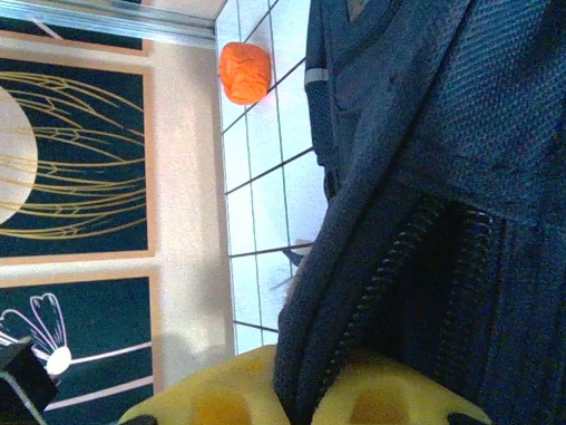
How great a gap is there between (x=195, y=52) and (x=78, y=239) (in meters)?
0.393

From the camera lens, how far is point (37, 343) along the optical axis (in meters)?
0.642

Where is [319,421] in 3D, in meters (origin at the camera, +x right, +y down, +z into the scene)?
(0.005, 0.029, 0.062)

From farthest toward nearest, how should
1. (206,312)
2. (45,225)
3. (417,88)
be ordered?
(206,312) > (45,225) > (417,88)

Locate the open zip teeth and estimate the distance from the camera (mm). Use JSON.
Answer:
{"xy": [388, 268], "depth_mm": 68}

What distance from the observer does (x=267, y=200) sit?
567mm

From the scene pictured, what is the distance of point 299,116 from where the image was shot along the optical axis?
1.609 feet

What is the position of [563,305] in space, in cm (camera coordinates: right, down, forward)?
(5.0, 1.7, 7.8)

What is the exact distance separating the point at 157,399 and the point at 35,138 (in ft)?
2.370

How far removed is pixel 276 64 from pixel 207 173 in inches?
11.90

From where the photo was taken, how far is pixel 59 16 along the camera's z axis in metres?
0.698

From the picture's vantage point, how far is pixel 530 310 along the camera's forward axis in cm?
7.9

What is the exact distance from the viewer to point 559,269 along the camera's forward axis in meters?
0.077

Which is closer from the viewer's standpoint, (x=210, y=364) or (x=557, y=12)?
(x=557, y=12)

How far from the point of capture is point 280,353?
2.86 inches

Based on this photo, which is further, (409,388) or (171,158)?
(171,158)

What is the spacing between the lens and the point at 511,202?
2.88 inches
